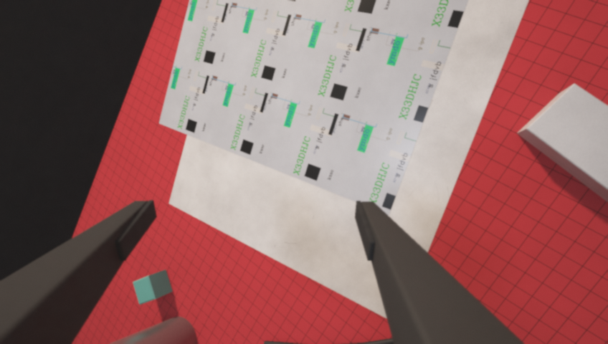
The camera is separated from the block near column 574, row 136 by 214 millimeters.
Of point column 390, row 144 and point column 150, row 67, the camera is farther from point column 150, row 67.
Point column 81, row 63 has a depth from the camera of 661 millimeters.
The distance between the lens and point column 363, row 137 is 302 millimeters.
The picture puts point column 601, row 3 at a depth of 234 millimeters.
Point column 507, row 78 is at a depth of 257 millimeters.
